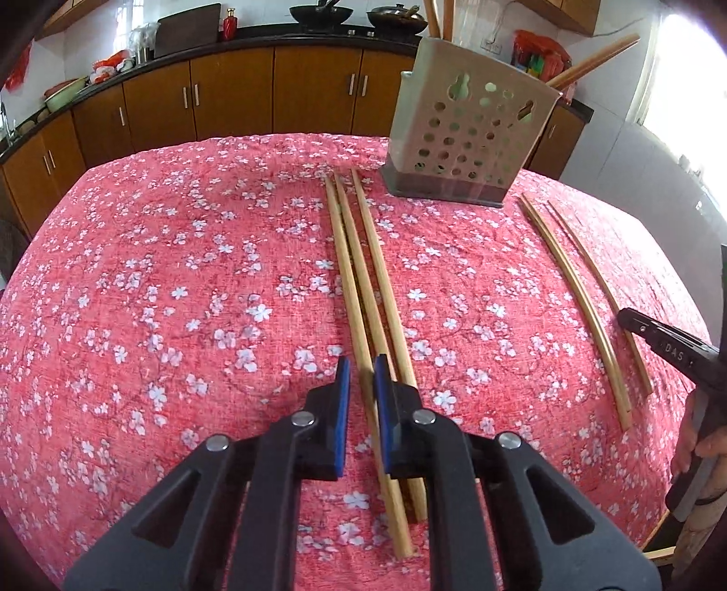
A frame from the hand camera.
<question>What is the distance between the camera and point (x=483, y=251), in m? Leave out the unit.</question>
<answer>0.208</answer>
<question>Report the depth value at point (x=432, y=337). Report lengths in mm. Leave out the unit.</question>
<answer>155</answer>
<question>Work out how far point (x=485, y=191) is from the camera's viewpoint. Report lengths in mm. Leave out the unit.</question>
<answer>245</answer>
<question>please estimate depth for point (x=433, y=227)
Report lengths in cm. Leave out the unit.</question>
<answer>21.7</answer>
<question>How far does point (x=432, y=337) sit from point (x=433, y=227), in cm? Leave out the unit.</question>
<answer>10.2</answer>
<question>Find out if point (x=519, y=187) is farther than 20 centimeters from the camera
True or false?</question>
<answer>True.</answer>
